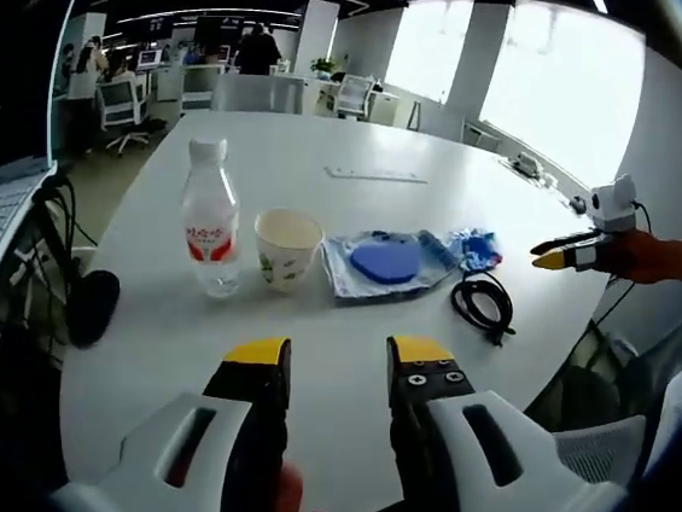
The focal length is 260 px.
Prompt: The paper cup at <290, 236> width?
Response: 6.3cm

